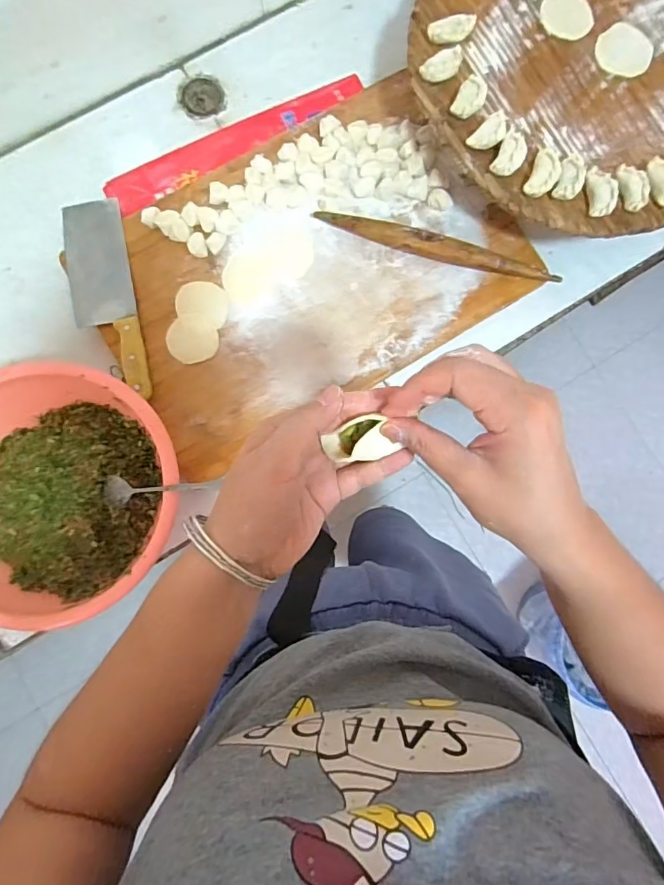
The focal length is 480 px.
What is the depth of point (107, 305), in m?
0.615
